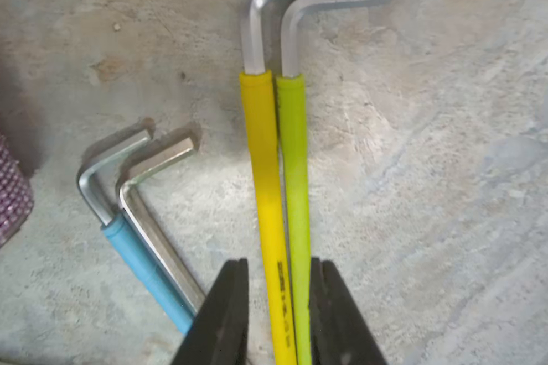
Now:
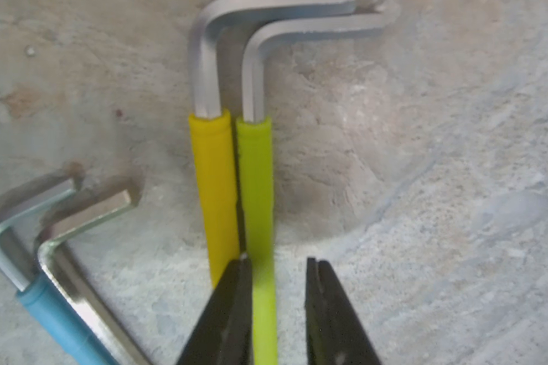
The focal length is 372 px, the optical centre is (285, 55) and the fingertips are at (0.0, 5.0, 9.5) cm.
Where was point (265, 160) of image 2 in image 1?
[299, 112]
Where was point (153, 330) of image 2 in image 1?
[207, 265]
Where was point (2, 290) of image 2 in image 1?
[87, 229]
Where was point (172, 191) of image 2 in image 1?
[224, 140]
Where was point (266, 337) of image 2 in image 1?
[303, 271]
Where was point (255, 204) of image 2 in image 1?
[292, 150]
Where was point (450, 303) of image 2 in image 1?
[460, 241]
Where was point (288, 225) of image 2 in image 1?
[318, 169]
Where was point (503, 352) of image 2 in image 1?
[511, 288]
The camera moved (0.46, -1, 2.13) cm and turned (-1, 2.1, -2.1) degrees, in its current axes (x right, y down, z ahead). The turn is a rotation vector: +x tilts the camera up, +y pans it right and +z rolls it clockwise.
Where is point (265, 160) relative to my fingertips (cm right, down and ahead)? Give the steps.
In image 1: (299, 112)
Lens distortion: small
Without the rotation = (299, 112) rotated by (1, -2.1, 2.1) degrees = (283, 106)
Parallax in y = 106 - 160 = -54 px
Pixels from centre = 106 - 55 = 51 px
Depth = (focal length * move down - pixels from centre * move ahead) / parallax = (372 * (-1) - 51 * 2.13) / (-54) = (-372 - 108.63) / (-54) = -480.63 / (-54) = 8.9 cm
Right of the camera: about -0.5 cm
Down from the camera: about 2.3 cm
From the fingertips = (right, down, depth) - fingertips = (-0.5, 2.3, 8.9) - (0.0, 5.0, 9.5) = (-0.5, -2.7, -0.6) cm
Between the fingers? no
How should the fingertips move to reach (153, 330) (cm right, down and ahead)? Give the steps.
In image 1: (207, 265)
Lens distortion: small
Without the rotation = (207, 265) rotated by (1, -2.1, 2.1) degrees = (186, 255)
Parallax in y = 255 - 330 = -75 px
Pixels from centre = 255 - 55 = 200 px
Depth = (focal length * move down - pixels from centre * move ahead) / parallax = (372 * (-1) - 200 * 2.13) / (-75) = (-372 - 426) / (-75) = -798 / (-75) = 10.6 cm
Right of the camera: about -3.7 cm
Down from the camera: about 7.3 cm
From the fingertips = (right, down, depth) - fingertips = (-3.7, 7.3, 10.6) - (0.0, 5.0, 9.5) = (-3.7, 2.3, 1.1) cm
Between the fingers? no
